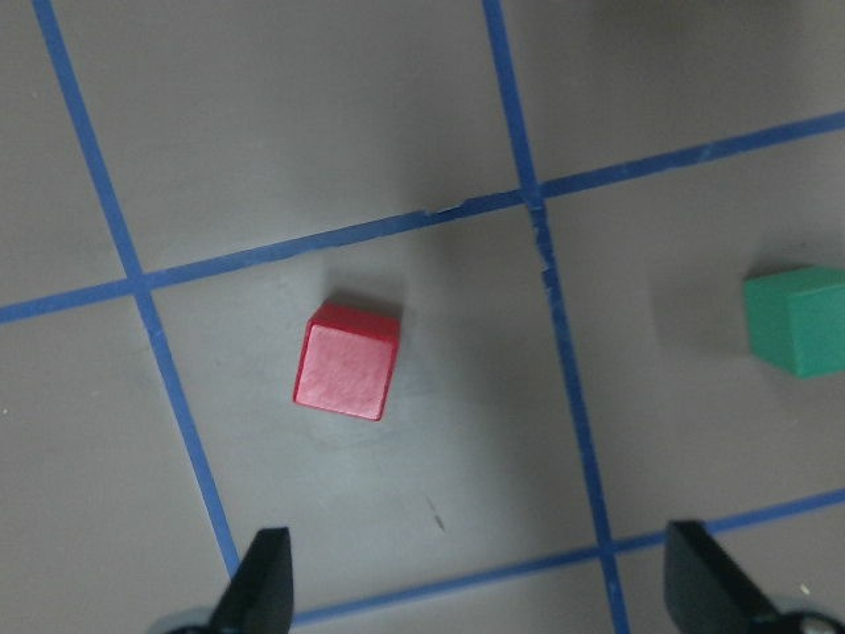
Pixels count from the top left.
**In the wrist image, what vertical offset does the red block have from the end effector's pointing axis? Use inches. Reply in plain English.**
The red block is 0.9 inches up.

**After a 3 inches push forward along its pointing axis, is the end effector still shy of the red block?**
yes

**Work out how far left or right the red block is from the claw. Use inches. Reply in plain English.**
Estimate: 1.9 inches left.

